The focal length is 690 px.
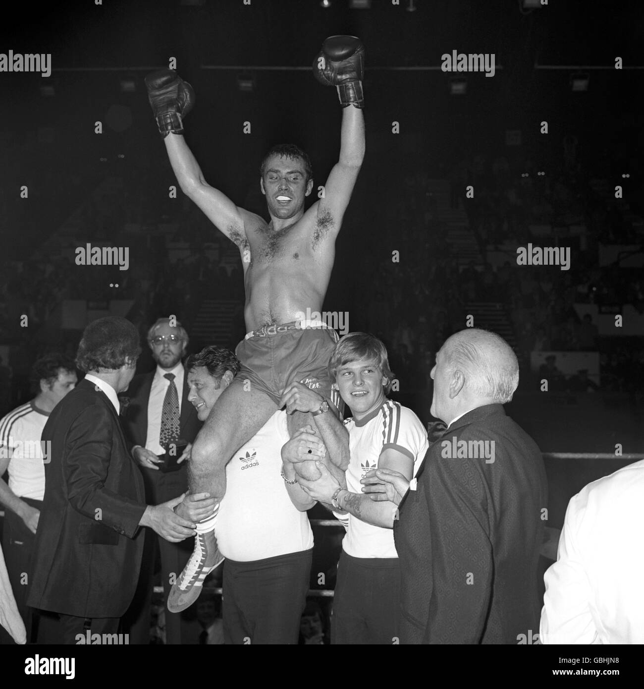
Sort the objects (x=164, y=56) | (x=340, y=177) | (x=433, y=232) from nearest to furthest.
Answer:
(x=340, y=177) → (x=164, y=56) → (x=433, y=232)

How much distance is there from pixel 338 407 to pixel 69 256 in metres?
7.57

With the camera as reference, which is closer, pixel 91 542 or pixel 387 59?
pixel 91 542

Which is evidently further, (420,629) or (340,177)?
(340,177)

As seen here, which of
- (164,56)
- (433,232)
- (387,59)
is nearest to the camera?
(164,56)

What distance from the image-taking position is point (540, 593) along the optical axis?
11.1 ft

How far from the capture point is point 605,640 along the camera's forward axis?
4.38ft

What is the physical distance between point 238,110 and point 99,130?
558 centimetres

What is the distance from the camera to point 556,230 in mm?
9477

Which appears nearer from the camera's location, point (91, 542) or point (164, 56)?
point (91, 542)

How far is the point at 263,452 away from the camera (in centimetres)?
238

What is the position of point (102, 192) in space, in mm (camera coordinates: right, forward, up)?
(-3541, 11148, 2461)

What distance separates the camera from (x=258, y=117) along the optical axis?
9.91 m

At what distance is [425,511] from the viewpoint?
5.72 feet

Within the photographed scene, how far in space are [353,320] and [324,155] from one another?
3191mm

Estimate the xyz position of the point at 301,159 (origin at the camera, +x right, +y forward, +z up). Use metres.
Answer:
(-0.08, 2.74, 0.73)

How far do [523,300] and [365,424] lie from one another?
22.4ft

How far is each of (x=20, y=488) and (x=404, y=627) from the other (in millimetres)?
2009

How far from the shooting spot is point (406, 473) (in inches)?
81.7

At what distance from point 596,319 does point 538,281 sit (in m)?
0.98

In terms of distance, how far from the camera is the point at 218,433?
2371 millimetres

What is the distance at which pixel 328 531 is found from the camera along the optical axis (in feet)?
13.5

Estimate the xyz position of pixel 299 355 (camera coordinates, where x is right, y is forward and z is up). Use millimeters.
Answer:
(-82, 2568, -41)
